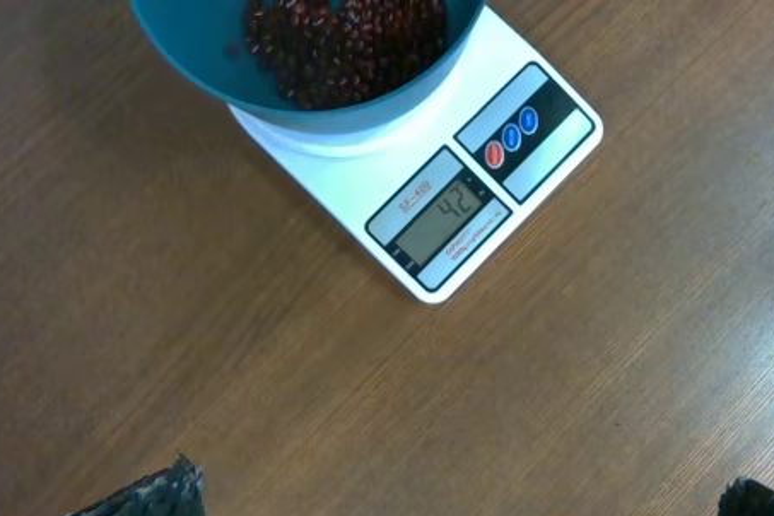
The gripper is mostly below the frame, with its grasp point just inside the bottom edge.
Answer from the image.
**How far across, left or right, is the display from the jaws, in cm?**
0.8 cm left

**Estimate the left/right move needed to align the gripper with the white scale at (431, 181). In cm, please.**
2.2 cm left

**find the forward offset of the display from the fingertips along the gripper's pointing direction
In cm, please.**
24.2 cm

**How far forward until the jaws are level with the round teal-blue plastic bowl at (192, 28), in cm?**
23.8 cm

